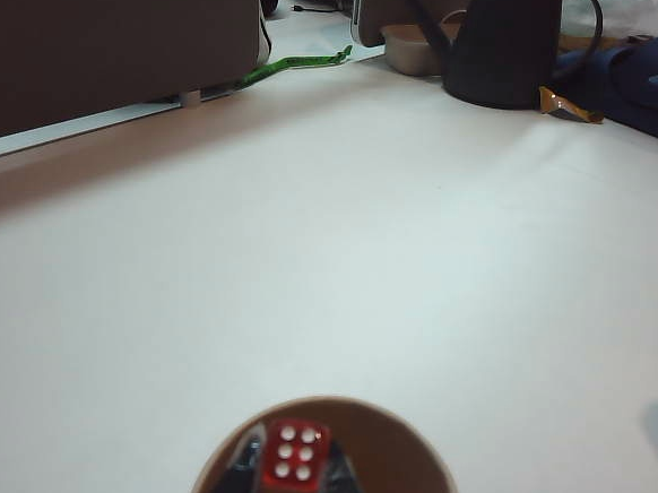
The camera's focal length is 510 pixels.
(1) is the spot at pixel x=153, y=89 nearer to camera compared to the spot at pixel x=453, y=442
Return JSON.
Solution: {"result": false}
(2) Range to the spot at pixel x=600, y=184? Use cm. Return JSON.
Solution: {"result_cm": 52.1}
(3) Estimate the distance from the camera to the spot at pixel x=390, y=323. Use cm. Return JSON.
Solution: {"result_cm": 33.7}
(4) Could you tell me how far apart the spot at pixel x=153, y=89 and the spot at pixel x=600, y=184 really are? Use cm. Return JSON.
Solution: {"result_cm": 48.3}
(5) Between the spot at pixel x=390, y=323 and the spot at pixel x=453, y=442, what's the distance? Use cm. Return JSON.
Solution: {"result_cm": 9.1}
(6) Is the spot at pixel x=609, y=284 nearer to the camera than the spot at pixel x=51, y=439, or the other way round? Return JSON.
Solution: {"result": "spot at pixel x=51, y=439"}
(7) Find the distance between the spot at pixel x=609, y=284 and the spot at pixel x=389, y=222. Use cm. Return JSON.
Solution: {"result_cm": 17.7}
(8) Looking at this photo, what's the depth of the spot at pixel x=389, y=222? Use cm. Return JSON.
Solution: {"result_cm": 44.0}
